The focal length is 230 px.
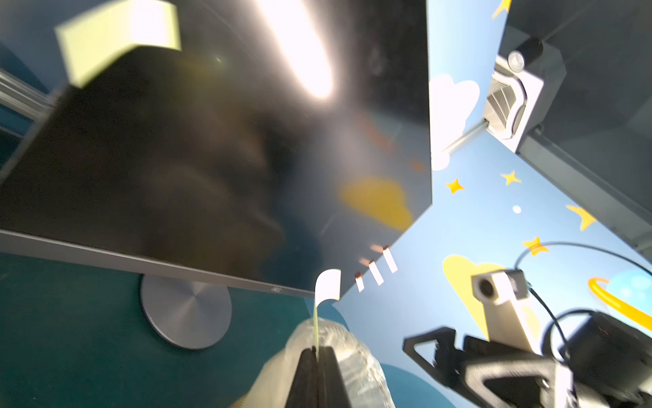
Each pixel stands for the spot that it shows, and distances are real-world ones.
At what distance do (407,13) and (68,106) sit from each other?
0.266m

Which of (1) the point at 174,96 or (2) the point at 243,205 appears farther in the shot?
(2) the point at 243,205

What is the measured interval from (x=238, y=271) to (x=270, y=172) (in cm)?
13.9

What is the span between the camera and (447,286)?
765 millimetres

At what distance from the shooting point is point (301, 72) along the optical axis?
0.189 metres

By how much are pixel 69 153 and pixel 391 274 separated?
33.54 inches

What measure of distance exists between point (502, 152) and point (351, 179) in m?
0.802

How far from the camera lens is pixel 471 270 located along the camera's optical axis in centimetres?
75.0

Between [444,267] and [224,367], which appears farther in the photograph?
[444,267]

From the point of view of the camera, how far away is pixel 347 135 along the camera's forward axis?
265mm

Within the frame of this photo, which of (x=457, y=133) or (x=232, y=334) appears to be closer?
(x=232, y=334)

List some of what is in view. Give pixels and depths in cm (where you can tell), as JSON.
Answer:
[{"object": "pinched note", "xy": [328, 284]}, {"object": "monitor", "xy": [177, 159], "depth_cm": 17.5}]

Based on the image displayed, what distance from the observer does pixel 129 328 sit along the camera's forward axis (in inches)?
13.55

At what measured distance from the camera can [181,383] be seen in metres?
0.366

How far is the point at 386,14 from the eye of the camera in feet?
0.663

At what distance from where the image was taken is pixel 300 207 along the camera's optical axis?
295mm

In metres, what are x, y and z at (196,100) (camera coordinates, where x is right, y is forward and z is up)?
(-0.087, 0.159, 0.079)

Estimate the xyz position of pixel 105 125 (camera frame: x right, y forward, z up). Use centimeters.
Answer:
(-13.2, 13.9, 5.5)
